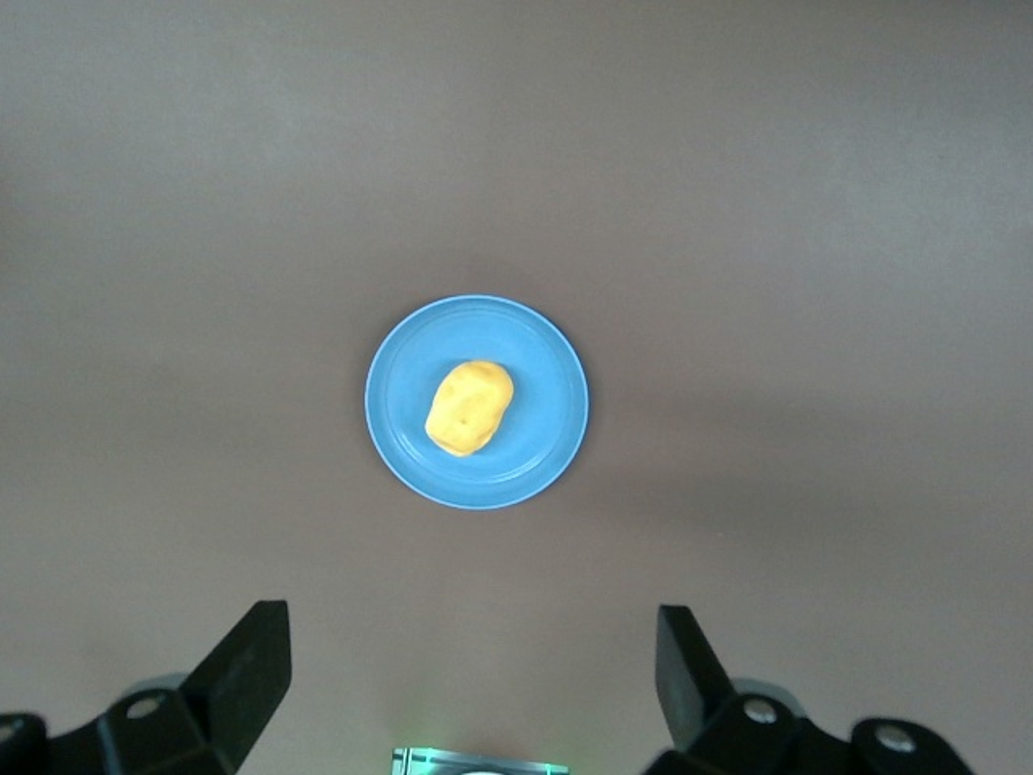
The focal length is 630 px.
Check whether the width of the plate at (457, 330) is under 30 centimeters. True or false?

True

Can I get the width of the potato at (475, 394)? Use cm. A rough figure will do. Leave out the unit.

6

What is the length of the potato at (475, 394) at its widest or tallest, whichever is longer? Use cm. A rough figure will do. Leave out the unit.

9

